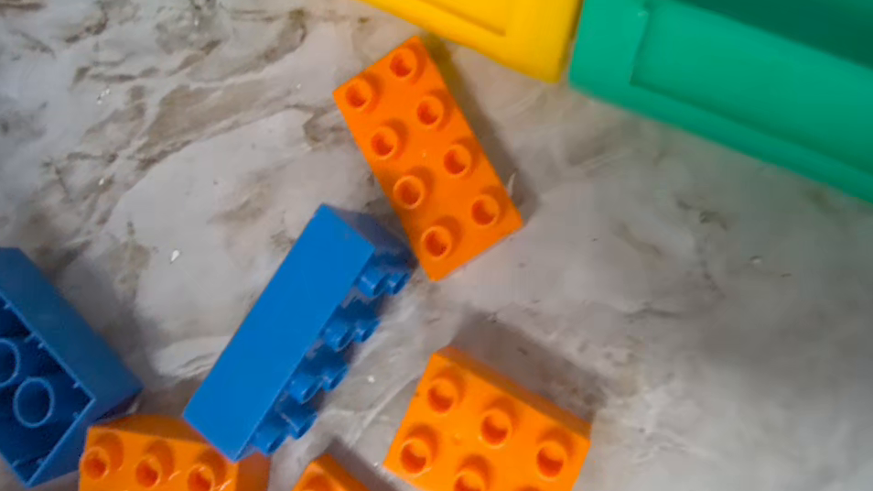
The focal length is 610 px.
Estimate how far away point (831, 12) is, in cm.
17.7
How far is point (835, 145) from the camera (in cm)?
14.5
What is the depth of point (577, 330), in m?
0.182
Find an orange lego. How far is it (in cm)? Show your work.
Location: (435, 171)
Edge pixels: (372, 65), (479, 254)
Size in pixels = √((479 - 372)² + (254 - 65)²) = 217 px
True size ≈ 6.4 cm
Distance = focal length · true size / size in pixels = 610 · 6.4 / 217 = 18.0 cm
